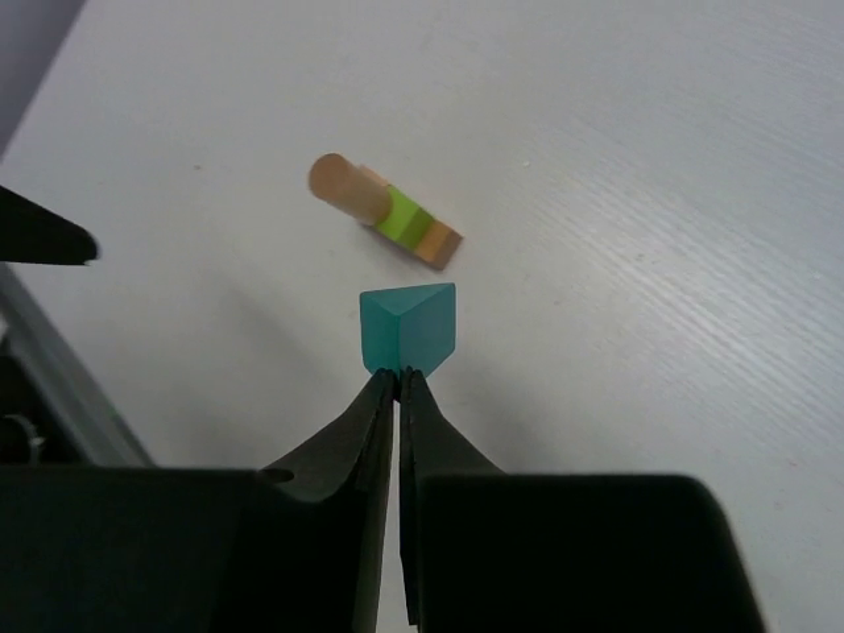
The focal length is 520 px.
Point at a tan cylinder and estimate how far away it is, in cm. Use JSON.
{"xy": [338, 183], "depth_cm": 25.6}
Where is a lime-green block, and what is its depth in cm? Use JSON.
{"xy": [409, 220], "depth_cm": 29.5}
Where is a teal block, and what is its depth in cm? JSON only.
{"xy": [409, 323], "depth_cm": 15.1}
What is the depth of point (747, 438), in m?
0.263
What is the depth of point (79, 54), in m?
0.510
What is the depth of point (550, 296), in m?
0.309
